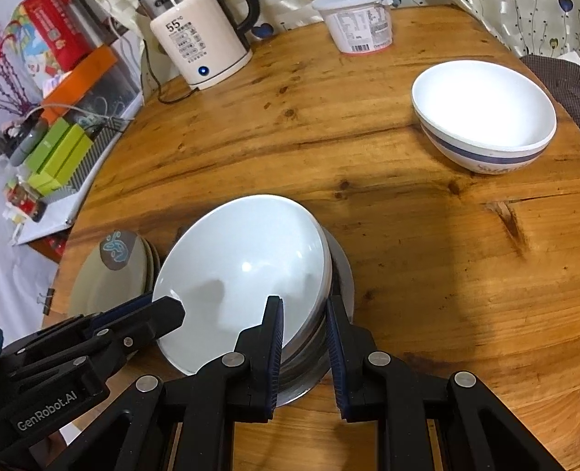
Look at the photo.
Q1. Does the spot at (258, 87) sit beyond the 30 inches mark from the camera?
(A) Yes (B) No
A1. B

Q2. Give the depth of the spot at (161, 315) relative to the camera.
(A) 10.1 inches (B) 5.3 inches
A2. B

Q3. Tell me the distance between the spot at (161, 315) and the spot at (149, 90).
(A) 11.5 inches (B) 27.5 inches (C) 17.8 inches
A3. B

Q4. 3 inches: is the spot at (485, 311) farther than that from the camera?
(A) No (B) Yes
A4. B

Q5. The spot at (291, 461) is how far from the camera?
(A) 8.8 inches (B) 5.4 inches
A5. B

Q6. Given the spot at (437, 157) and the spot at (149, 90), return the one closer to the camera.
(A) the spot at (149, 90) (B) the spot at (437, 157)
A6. B

